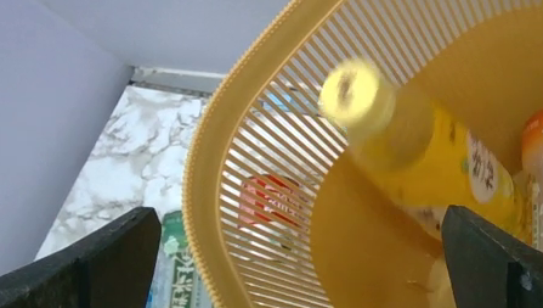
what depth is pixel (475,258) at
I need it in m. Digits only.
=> 0.116
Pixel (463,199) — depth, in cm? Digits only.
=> 27.9
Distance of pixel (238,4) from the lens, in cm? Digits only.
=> 53.1
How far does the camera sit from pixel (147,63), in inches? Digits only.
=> 34.1
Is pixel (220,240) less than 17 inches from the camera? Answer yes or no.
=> yes
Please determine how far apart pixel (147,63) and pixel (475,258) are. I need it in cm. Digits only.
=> 80.5
